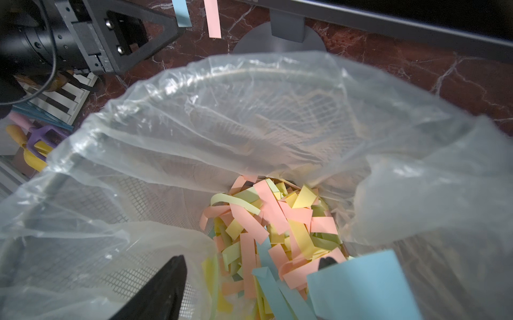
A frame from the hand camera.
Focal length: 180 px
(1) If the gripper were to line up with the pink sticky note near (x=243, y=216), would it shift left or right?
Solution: Should be left.
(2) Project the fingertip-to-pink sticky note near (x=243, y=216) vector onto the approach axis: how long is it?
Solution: 0.134 m in the pointing direction.
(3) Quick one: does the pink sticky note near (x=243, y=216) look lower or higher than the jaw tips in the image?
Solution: In the image, the pink sticky note near (x=243, y=216) appears higher than the jaw tips.
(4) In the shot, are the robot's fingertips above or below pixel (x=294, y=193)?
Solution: The robot's fingertips appear below pixel (x=294, y=193) in the shot.
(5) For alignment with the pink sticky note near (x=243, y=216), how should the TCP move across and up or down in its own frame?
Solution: Move the gripper 0.012 m to the left and 0.092 m down.
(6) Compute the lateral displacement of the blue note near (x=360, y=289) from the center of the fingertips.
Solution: Around 0.032 m to the right.
